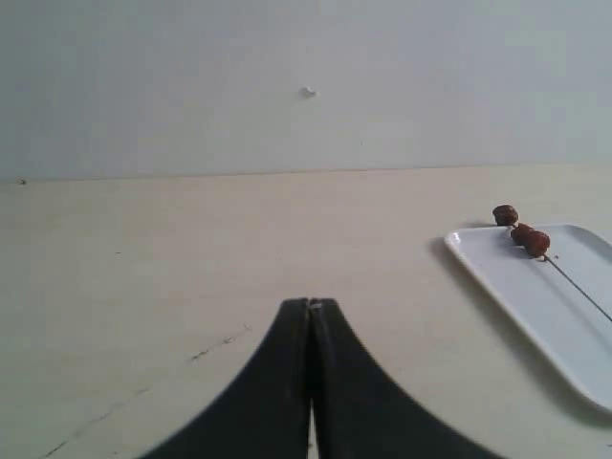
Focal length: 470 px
the spot at <131, 390> z-depth: 13.8 in
the spot at <32, 35> z distance from camera: 22.1 in
z offset the spot at <203, 194> from the spot at <96, 360>: 10.6 in
range to the spot at <50, 44>: 22.5 in
Euclidean distance the spot at <96, 360> to the spot at <203, 194>: 11.9 in
the spot at <528, 207> depth estimate: 25.5 in
